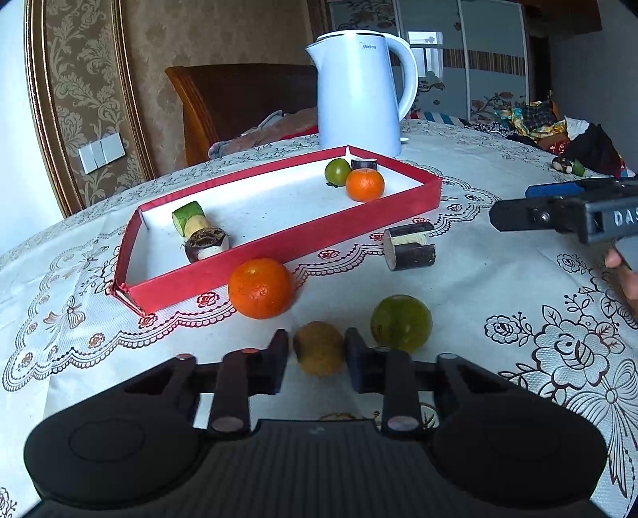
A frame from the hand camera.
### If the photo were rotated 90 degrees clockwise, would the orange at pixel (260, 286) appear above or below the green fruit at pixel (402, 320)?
Above.

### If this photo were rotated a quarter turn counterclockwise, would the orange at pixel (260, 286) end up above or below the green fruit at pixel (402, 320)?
Below.

